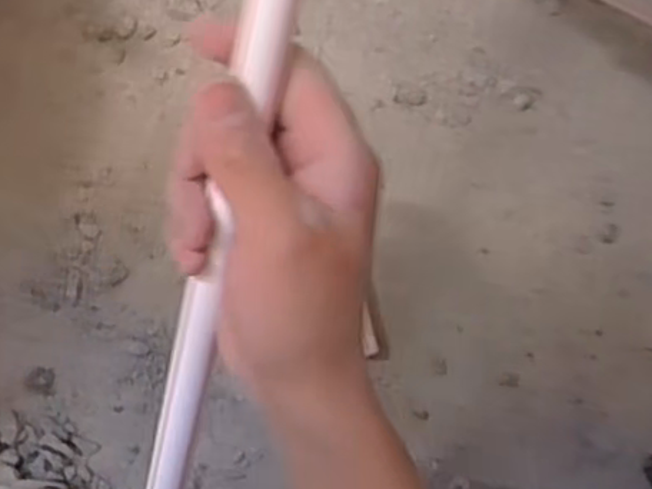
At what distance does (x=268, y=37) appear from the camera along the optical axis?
12.87 inches

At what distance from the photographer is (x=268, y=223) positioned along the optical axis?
32.0 centimetres

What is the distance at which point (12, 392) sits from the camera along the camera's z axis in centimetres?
61.1

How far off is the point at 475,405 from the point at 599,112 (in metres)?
0.255

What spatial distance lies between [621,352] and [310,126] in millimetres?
506

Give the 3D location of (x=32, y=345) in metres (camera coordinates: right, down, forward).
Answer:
(-0.218, 0.075, 0.624)

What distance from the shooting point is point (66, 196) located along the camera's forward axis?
63.6 cm

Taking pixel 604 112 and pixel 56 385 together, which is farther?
pixel 604 112

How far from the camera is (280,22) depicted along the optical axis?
325 mm

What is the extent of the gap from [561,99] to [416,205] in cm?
14.2

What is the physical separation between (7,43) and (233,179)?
37.9cm

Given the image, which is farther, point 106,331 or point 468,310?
point 468,310

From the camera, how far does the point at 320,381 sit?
0.341 metres

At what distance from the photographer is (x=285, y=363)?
33.9cm

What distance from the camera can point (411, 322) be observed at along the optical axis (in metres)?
0.721

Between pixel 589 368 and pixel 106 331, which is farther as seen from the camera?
pixel 589 368

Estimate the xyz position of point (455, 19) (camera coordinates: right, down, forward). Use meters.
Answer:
(0.094, -0.174, 0.722)

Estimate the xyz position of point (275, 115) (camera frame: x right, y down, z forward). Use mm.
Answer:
(-21, -50, 348)

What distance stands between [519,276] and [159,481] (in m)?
0.387

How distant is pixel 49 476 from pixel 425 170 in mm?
372

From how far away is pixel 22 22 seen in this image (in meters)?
0.623
